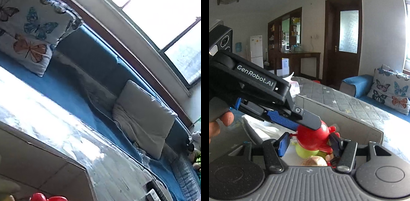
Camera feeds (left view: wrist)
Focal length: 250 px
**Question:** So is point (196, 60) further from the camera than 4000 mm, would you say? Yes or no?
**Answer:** No.

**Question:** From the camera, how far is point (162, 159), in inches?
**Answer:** 86.8 in.

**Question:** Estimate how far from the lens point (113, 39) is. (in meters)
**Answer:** 2.199 m.

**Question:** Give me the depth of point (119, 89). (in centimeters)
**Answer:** 202.4 cm.

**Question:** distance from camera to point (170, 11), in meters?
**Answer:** 2.663 m.

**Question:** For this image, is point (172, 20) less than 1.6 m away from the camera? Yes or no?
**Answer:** No.

